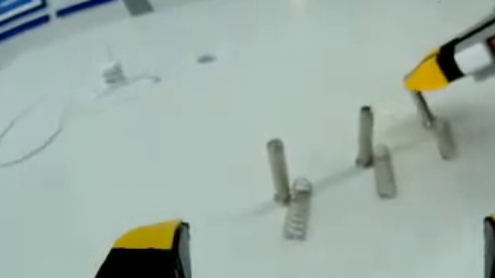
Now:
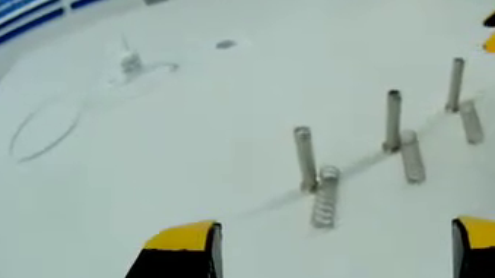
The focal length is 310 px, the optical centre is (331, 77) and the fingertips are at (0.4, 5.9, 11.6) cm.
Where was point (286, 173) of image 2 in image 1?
[259, 185]
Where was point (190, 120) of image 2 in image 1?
[169, 132]
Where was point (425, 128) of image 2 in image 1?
[398, 143]
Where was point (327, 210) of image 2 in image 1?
[299, 222]
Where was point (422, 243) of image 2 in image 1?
[393, 256]
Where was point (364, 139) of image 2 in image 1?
[337, 154]
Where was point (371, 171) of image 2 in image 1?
[344, 185]
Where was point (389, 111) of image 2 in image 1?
[361, 127]
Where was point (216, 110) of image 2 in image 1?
[195, 122]
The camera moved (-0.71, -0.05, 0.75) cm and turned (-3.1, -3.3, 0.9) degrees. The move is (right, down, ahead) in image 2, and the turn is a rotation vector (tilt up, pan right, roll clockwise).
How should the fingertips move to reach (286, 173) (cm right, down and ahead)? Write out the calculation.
In image 1: (259, 185)
Lens distortion: small
With the camera's turn undone = (259, 185) rotated by (3.1, 3.3, -0.9) degrees = (280, 166)
Shift in y = 166 - 173 = -7 px, too small to triangulate
Depth ≈ 25.0 cm
Right of the camera ≈ -3.7 cm
Down from the camera ≈ 8.0 cm
Offset = (right, down, depth) - fingertips = (-3.7, 8.0, 25.0) - (0.4, 5.9, 11.6) = (-4.1, 2.1, 13.4) cm
Is that point where the fingertips would close? no
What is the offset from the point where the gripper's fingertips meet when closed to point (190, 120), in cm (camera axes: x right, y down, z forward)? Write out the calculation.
In image 1: (169, 132)
Lens distortion: too large to triangulate
Depth ≈ 32.3 cm
Right of the camera ≈ -15.9 cm
Down from the camera ≈ 4.8 cm
Offset = (right, down, depth) - fingertips = (-15.9, 4.8, 32.3) - (0.4, 5.9, 11.6) = (-16.3, -1.1, 20.7) cm
Is that point where the fingertips would close? no
